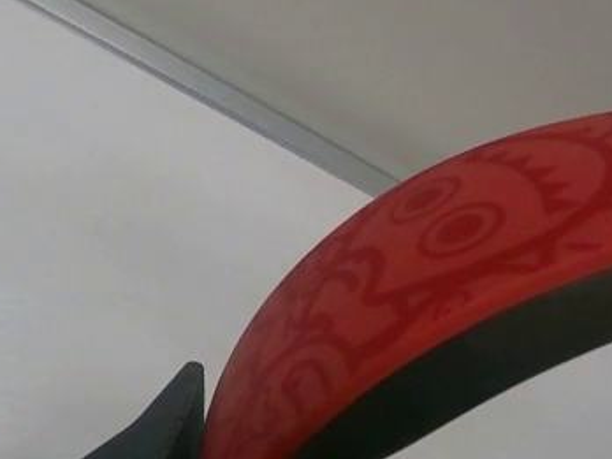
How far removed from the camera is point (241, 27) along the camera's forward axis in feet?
1.70

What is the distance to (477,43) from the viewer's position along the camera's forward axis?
18.87 inches

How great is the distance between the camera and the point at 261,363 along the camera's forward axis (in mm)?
88

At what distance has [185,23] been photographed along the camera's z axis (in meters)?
0.53

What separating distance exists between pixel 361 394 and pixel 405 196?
0.092 feet

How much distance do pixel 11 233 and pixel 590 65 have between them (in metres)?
0.39

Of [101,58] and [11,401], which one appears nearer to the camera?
[11,401]

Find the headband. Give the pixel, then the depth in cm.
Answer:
(465, 248), 7.5 cm

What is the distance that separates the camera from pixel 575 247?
69 mm

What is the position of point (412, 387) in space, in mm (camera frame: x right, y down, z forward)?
(11, 17, 74)

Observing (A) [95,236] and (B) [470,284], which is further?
(A) [95,236]

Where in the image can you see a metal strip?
(131, 37)

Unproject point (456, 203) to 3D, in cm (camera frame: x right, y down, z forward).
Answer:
(1.7, -0.3, 8.1)

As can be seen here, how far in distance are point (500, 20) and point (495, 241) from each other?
0.42 m

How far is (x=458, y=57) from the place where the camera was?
494mm

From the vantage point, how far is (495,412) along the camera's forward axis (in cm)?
59.0

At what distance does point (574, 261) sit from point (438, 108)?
489 mm

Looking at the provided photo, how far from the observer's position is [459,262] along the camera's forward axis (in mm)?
74

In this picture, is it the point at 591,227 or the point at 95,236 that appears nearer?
the point at 591,227
